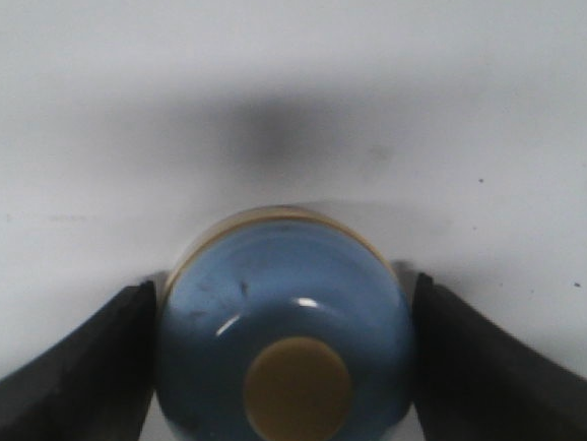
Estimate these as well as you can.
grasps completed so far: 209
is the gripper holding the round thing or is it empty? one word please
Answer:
holding
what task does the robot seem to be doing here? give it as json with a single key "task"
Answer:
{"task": "gripping a round blue object"}
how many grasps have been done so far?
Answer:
209 grasps have been completed so far.
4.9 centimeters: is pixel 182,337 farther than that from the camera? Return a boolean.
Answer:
True
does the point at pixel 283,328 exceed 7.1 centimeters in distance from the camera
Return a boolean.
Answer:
True
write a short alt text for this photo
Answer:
A shiny blue round object with a tan circle on it sits between two dark gripper fingers against a pale surface.
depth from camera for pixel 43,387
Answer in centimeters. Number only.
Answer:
7.4
